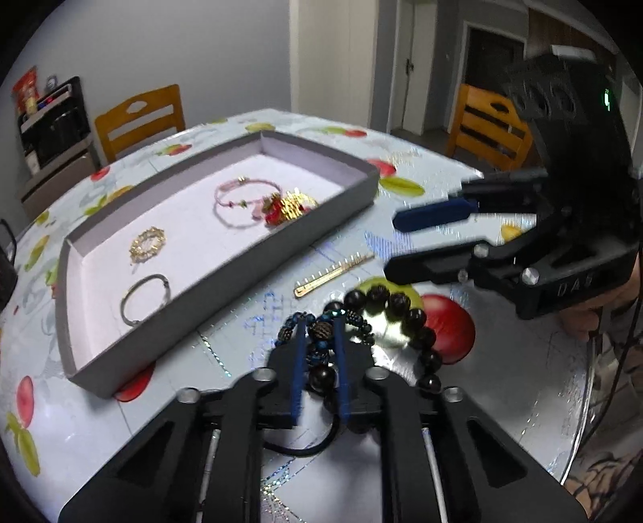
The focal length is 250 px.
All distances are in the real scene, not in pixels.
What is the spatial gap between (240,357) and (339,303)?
6.7 cm

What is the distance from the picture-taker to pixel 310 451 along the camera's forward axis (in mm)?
96

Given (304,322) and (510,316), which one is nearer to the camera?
(304,322)

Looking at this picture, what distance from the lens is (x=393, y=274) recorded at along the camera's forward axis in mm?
121

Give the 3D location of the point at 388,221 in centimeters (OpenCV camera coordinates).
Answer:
(6.1, -4.2, 21.9)

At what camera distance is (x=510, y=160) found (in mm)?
759

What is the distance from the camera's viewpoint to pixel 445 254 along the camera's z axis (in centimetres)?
10.6

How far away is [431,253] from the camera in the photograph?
0.108 m

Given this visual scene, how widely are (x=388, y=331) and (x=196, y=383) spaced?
4.69 inches

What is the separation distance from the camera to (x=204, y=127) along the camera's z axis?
47.5cm

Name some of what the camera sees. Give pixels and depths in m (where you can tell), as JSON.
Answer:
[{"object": "silver bangle", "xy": [143, 298]}, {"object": "bench", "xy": [502, 382], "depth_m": 0.113}, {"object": "red-gold charm", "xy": [287, 207], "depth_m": 0.199}, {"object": "big dark bead bracelet", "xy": [406, 318]}, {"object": "blue bead bracelet", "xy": [318, 334]}, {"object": "grey tray", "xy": [225, 258]}]

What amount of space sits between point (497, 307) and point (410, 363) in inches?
3.52

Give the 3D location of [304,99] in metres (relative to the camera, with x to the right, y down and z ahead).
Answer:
(-0.126, -1.233, 1.526)

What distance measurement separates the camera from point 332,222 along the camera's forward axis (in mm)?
198

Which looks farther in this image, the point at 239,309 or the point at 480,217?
the point at 480,217

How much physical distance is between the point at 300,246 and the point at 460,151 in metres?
3.398

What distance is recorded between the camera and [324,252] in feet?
0.623

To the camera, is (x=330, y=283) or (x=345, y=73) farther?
(x=345, y=73)
